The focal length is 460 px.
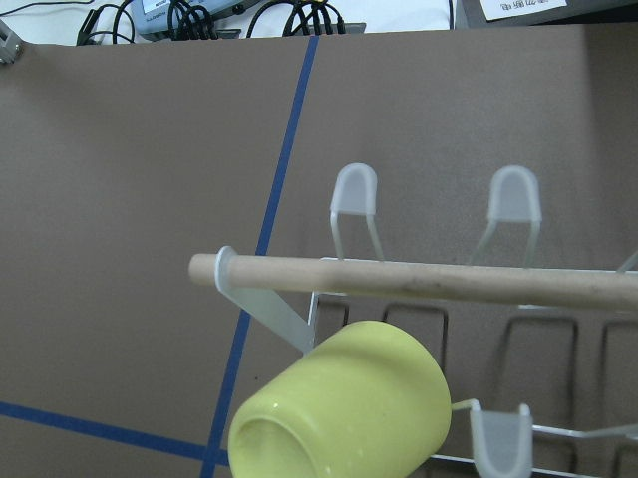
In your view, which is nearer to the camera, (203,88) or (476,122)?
(476,122)

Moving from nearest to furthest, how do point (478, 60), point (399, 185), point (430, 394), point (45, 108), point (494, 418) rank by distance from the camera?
point (494, 418) < point (430, 394) < point (399, 185) < point (478, 60) < point (45, 108)

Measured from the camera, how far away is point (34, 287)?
421 millimetres

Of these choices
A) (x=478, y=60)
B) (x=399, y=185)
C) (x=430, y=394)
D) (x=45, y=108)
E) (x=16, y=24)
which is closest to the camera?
(x=430, y=394)

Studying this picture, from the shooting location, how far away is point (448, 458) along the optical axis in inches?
11.51

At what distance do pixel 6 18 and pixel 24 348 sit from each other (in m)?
0.687

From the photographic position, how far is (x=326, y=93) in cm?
44.1

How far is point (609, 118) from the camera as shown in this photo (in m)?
0.369

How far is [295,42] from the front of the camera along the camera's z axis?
47.7cm

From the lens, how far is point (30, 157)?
0.491m

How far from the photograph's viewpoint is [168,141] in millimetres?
459

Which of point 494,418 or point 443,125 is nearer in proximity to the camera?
point 494,418

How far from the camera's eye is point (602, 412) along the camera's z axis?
287 millimetres

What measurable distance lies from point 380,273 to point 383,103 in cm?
28.7

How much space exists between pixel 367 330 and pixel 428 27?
486 mm

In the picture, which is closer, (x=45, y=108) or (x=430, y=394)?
(x=430, y=394)

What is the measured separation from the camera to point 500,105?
395 millimetres

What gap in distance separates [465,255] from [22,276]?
1.300 ft

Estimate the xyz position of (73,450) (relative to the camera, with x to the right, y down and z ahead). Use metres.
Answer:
(-0.189, 0.163, 0.351)

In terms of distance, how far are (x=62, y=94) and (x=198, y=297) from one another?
12.57 inches

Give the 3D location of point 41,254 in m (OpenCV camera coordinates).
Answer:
(-0.264, 0.016, 0.435)

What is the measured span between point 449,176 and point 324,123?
126 millimetres

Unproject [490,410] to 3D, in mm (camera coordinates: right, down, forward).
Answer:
(111, 113, 300)
